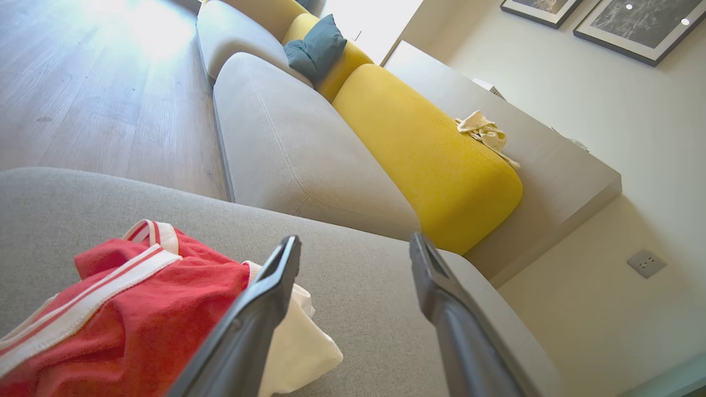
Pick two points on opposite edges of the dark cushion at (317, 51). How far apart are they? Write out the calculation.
Actual size ≈ 32.2 cm
Opposite edges: (294, 68), (341, 35)
Size in pixels = √((341 − 294)² + (68 − 35)²) = 57 px
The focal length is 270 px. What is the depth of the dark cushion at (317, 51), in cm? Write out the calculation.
Depth = focal length × actual size ÷ size in pixels = 270 × 32.2 ÷ 57 = 152.5 cm
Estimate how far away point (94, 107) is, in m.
0.872
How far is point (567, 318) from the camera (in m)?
1.059
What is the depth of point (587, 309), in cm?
102.3
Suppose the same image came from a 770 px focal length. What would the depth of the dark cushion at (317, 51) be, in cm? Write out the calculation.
Depth = focal length × actual size ÷ size in pixels = 770 × 32.2 ÷ 57 = 435.0 cm
